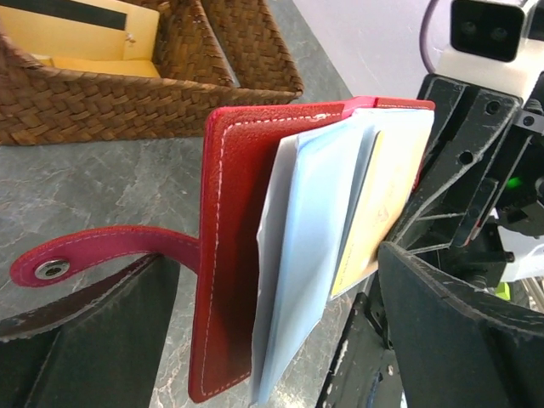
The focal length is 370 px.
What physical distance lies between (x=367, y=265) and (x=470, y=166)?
0.085m

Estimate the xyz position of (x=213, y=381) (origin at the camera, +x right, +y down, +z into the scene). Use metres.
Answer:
(-0.020, 0.061, 0.126)

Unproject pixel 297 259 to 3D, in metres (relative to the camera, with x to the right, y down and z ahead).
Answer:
(0.008, 0.017, 0.110)

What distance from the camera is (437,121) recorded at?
22.2 cm

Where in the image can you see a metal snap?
[53, 269]

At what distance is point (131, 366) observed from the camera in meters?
0.100

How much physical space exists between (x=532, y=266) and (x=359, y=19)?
0.482 metres

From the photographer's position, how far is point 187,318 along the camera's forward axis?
27.4cm

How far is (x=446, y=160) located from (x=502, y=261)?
0.258 m

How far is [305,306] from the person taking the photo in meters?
0.133

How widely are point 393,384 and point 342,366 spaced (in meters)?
0.096

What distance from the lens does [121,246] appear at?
13.0 centimetres

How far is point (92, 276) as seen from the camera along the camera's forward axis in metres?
0.237

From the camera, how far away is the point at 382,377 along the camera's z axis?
0.415 metres

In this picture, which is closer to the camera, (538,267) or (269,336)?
(269,336)

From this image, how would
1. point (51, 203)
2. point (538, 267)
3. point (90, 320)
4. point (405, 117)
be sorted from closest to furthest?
point (90, 320) < point (405, 117) < point (51, 203) < point (538, 267)

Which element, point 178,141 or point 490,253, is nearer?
point 178,141

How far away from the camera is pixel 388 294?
13.1cm
